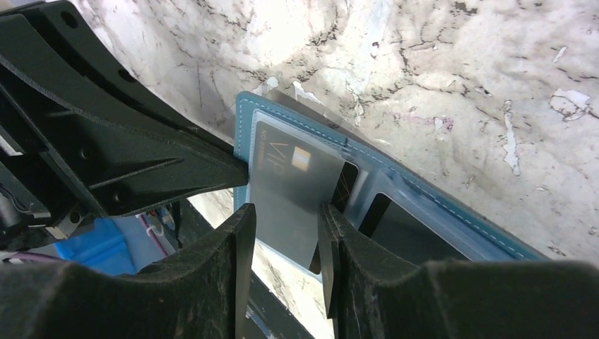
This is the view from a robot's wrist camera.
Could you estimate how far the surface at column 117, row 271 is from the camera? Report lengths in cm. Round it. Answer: 71 centimetres
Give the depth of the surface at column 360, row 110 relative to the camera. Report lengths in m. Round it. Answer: 0.13 metres
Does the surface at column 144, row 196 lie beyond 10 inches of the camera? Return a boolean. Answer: false
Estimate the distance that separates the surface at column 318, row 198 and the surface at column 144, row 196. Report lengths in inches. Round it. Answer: 4 inches
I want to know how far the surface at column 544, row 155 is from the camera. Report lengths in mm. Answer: 88 millimetres
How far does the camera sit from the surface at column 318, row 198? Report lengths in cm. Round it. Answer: 15 centimetres
